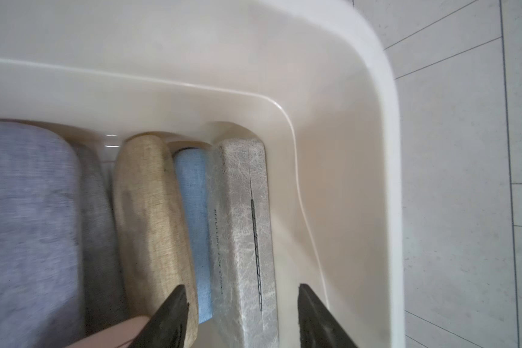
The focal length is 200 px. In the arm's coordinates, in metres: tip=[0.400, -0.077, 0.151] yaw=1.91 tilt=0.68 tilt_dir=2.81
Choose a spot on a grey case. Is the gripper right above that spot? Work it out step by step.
Grey case: pixel (240, 220)
Where the gripper would land: (190, 242)
Offset right in the picture ≈ 0.022 m
Offset up in the picture ≈ 0.025 m
Picture right, in the arm's axes = (cos(yaw), sin(yaw)) = (cos(1.91), sin(1.91)) = (-0.333, 0.943)
Picture up, in the arm's axes = (-sin(yaw), cos(yaw)) = (-0.943, -0.333)
Move = offset right × picture right + offset up × picture up = 0.022 × (-0.333, 0.943) + 0.025 × (-0.943, -0.333) = (-0.031, 0.012) m
Goal = tip + move = (0.400, -0.077) + (-0.031, 0.012) = (0.369, -0.065) m
Distance to move = √((-0.031)² + 0.012²) = 0.033 m
Lined up (within 0.02 m)? 0.033 ≥ 0.02, so no
